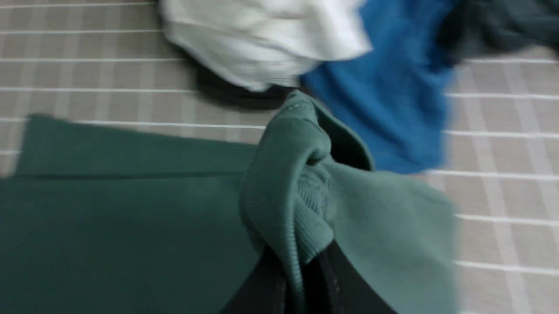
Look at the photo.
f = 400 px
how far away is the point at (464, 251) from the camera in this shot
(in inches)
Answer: 13.1 in
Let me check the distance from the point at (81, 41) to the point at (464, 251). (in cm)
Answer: 46.7 cm
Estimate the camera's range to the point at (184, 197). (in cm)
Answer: 36.3 cm
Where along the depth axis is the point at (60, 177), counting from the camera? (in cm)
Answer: 39.3 cm
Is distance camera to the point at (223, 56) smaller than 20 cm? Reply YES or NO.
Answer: NO
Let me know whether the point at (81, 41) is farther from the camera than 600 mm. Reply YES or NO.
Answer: NO
